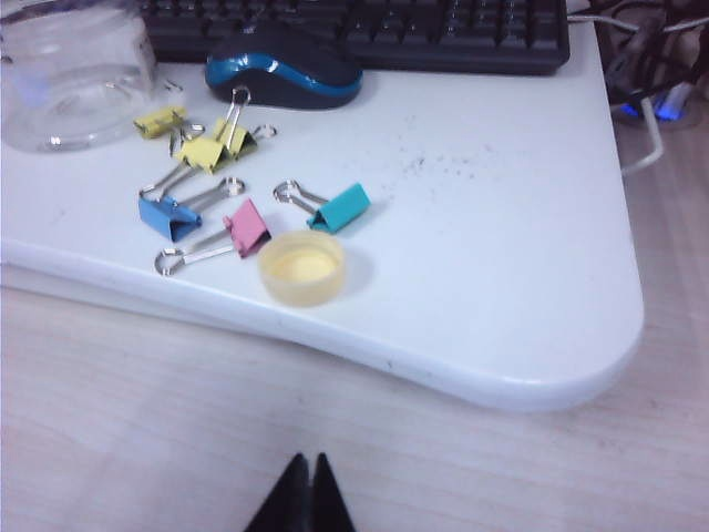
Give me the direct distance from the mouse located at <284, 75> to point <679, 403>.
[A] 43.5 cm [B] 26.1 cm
[B]
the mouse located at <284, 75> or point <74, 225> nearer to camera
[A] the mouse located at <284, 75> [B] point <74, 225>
[B]
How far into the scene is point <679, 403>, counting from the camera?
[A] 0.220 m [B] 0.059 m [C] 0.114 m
[A]
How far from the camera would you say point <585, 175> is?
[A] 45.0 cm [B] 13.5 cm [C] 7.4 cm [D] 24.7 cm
[D]
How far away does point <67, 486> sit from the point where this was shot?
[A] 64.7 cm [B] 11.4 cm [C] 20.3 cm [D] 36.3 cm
[C]
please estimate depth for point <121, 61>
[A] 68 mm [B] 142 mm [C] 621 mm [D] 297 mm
[D]
